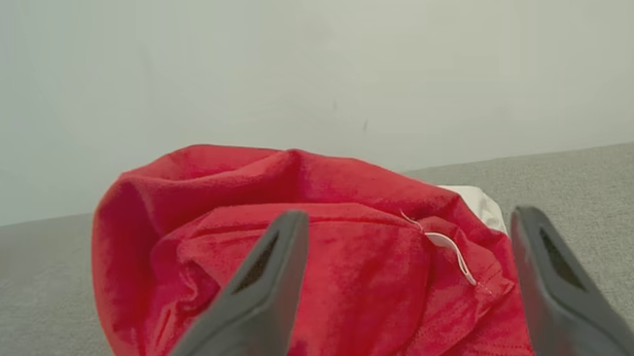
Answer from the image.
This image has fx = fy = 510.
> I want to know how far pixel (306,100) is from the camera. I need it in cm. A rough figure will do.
67
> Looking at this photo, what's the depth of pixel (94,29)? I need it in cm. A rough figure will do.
71
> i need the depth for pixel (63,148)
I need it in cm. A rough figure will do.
80
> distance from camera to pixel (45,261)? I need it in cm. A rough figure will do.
49
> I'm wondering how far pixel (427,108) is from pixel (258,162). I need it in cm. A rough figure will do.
42
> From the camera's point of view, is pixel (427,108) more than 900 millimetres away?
No.
